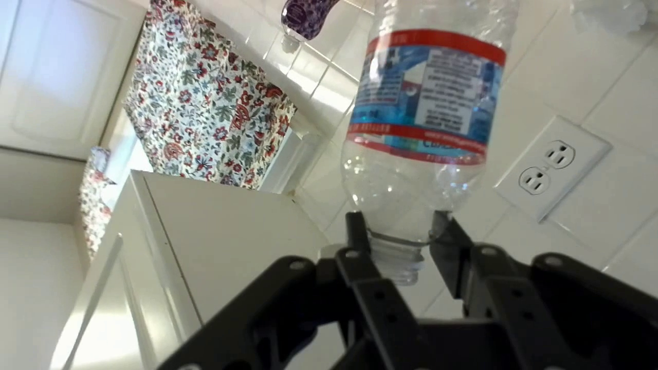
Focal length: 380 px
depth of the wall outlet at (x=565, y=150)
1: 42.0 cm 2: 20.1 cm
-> 1
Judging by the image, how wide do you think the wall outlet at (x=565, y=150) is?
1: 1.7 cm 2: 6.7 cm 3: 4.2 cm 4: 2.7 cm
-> 2
